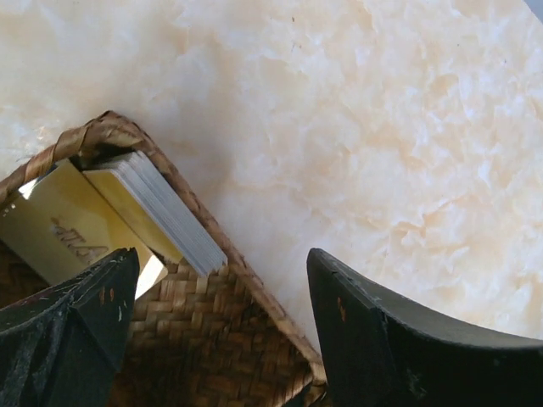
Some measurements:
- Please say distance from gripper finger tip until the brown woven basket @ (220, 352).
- around 10.3 cm
